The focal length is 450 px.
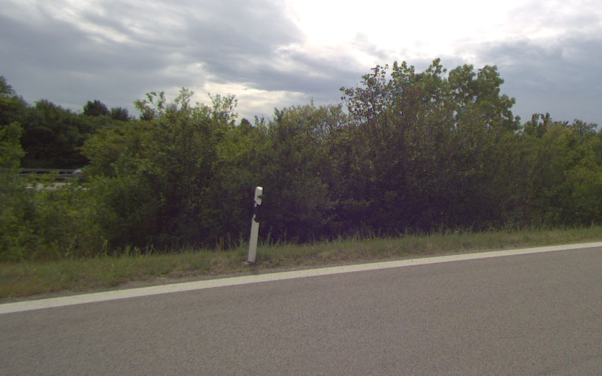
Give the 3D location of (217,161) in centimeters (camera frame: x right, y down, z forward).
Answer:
(-255, -80, 1422)

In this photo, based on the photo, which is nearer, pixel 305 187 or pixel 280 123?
pixel 305 187

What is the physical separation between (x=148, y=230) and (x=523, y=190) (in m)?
12.7

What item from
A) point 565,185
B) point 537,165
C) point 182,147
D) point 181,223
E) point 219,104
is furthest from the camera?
point 565,185

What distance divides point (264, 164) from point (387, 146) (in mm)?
3882

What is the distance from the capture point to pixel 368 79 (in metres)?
13.1

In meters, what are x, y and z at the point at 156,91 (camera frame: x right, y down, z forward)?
(-4.52, -2.93, 14.51)

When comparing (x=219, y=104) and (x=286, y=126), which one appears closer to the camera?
(x=219, y=104)

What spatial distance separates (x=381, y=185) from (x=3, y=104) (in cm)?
5843

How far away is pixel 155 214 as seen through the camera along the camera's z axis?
40.2 ft

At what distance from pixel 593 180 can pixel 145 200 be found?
15485mm

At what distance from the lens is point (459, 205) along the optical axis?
13.6 m

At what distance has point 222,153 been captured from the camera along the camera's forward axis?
1507 cm

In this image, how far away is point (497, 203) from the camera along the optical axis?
47.7ft

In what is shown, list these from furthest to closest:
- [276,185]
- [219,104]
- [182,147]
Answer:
[219,104], [182,147], [276,185]

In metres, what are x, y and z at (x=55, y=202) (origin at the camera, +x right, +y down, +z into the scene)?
(-5.86, 0.31, 11.45)

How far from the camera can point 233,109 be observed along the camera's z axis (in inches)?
598

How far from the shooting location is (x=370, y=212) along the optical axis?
12.9 meters

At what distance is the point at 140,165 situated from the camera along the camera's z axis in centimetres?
1167

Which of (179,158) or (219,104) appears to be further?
(219,104)

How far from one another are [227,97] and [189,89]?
134cm

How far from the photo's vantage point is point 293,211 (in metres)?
12.2

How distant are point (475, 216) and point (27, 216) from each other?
13.5 m
